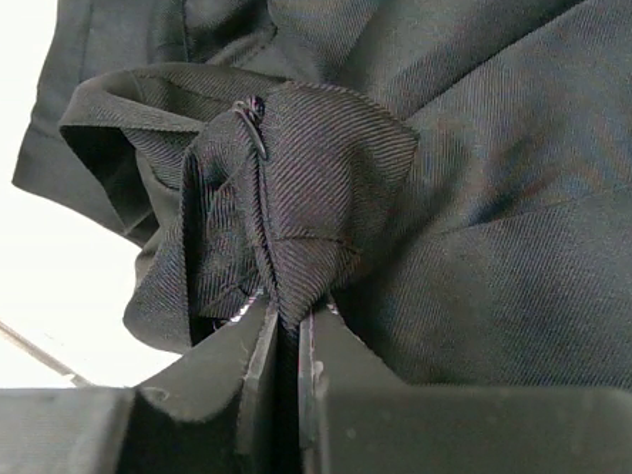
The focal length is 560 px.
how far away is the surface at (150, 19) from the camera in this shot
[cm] Close to 26.2 centimetres.
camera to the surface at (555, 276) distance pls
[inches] Somewhere near 6.8 inches.
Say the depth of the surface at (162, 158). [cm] About 18.6 centimetres from the camera.
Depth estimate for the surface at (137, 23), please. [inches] Estimated at 10.8 inches.
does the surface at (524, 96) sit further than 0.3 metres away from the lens No
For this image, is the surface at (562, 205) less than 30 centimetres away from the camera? Yes
